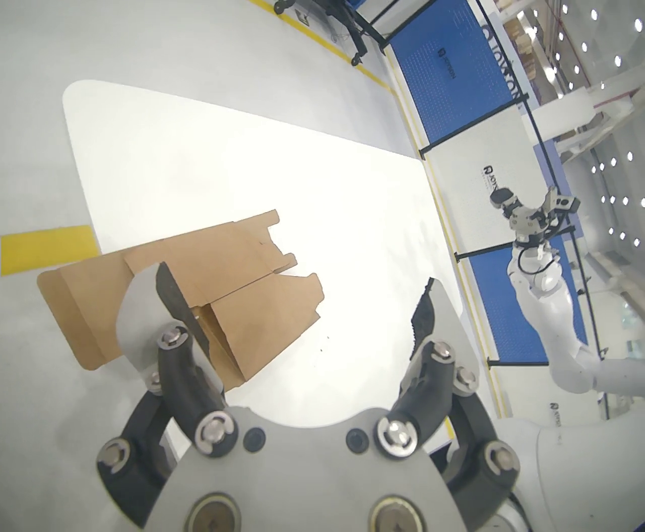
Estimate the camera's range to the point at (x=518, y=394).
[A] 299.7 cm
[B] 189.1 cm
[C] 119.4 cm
[A]
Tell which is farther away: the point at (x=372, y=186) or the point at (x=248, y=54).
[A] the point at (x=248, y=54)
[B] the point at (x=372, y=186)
[A]
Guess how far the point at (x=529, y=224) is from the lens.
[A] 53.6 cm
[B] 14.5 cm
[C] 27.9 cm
[A]
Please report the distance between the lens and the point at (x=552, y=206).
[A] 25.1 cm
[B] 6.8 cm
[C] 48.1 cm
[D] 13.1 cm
[C]
